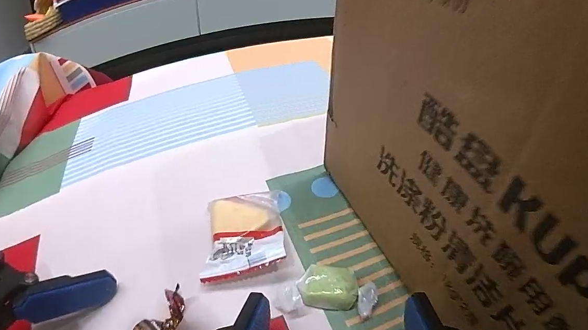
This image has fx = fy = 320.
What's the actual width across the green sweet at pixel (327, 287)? 1.1 inches
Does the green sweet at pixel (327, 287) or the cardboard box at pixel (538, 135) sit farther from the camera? the green sweet
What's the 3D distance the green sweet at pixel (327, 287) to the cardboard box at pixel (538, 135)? 4.3 inches
